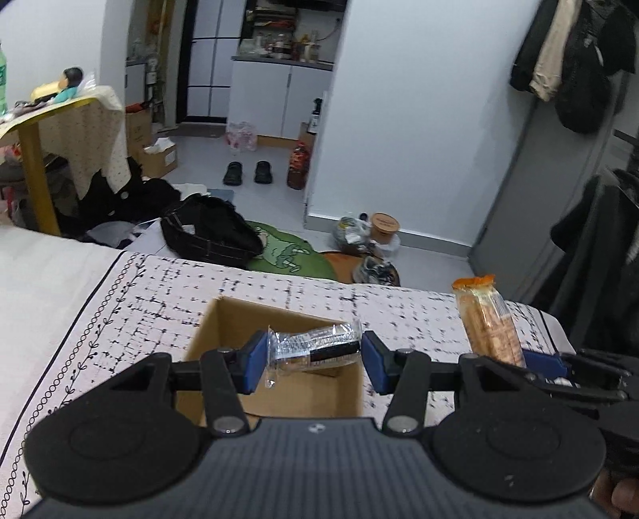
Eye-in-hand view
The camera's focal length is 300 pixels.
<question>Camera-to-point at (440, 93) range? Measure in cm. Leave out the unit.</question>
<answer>102.0</answer>
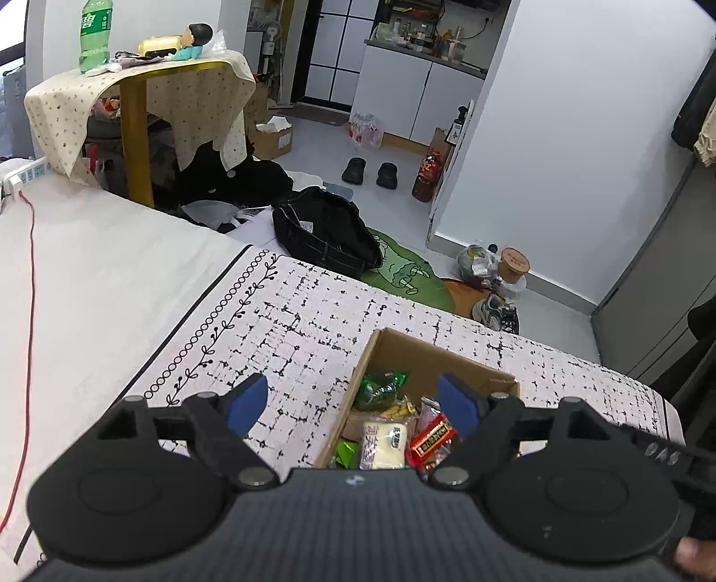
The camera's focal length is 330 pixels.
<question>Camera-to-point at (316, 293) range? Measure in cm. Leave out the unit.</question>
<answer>45.8</answer>
